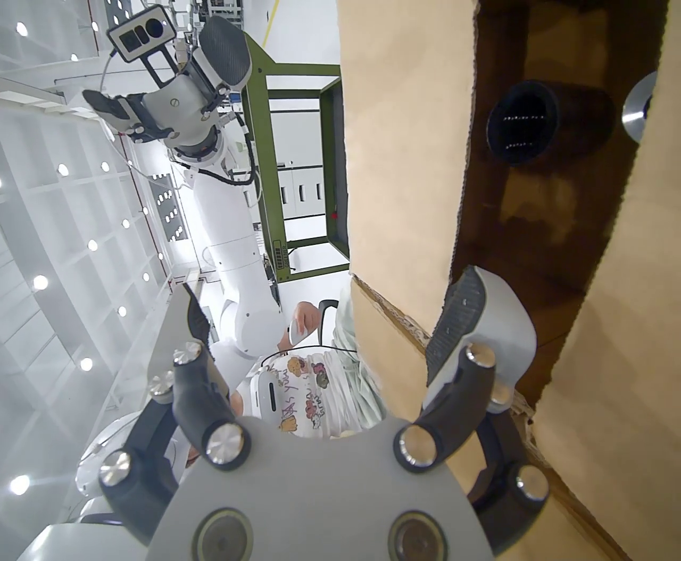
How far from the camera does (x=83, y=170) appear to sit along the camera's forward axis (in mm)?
4721

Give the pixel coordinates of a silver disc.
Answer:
[635, 113]

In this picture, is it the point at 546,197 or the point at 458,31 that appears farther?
the point at 546,197

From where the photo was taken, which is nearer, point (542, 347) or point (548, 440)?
point (548, 440)

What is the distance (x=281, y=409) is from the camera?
30.17 inches

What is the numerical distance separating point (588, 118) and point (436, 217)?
0.12m

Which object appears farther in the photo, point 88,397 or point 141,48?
point 88,397

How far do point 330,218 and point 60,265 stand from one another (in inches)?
209.28

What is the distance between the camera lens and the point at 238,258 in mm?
465

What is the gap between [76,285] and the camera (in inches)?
166.66

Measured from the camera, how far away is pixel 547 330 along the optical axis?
6.69 inches

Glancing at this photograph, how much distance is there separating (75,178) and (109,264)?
1.77 meters

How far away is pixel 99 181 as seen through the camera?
16.917ft

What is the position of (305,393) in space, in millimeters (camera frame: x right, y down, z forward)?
(-86, 388, 796)

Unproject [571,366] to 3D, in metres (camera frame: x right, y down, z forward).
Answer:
(0.090, 0.036, 0.088)

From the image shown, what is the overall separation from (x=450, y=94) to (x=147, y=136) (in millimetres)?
280

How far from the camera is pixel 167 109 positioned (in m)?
0.25

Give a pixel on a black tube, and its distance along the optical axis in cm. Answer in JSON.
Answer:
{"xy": [524, 127], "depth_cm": 15.8}

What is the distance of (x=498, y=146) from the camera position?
170 millimetres
